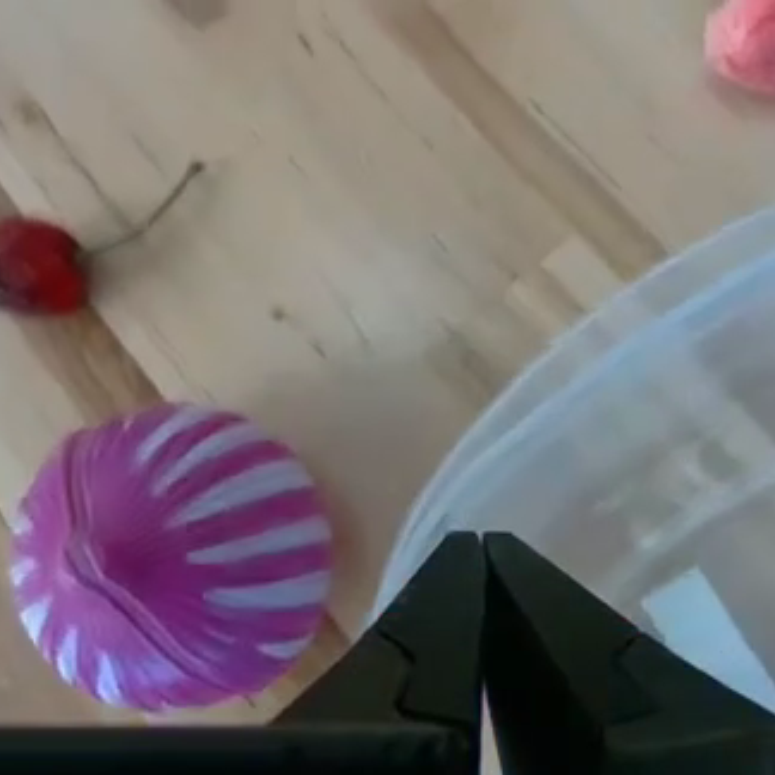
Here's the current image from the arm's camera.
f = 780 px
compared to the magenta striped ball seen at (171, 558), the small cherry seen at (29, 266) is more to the left in this shot.
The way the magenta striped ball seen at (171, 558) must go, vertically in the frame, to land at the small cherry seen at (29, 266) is up.
